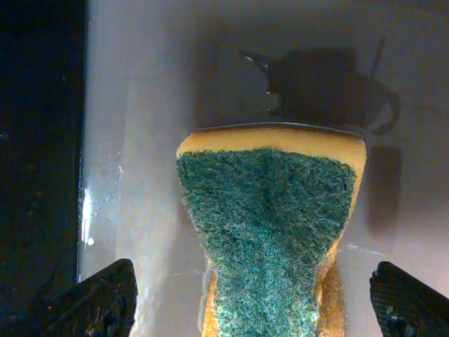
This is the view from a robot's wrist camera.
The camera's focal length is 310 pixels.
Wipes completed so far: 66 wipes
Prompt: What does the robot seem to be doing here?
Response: probably wiping a surface with a sponge

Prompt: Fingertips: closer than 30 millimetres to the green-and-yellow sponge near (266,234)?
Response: Yes

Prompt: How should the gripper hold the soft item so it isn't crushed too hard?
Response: squeeze it gently at its middle

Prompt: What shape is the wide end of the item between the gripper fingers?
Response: flared, like a fan

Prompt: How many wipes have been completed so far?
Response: 66 wipes

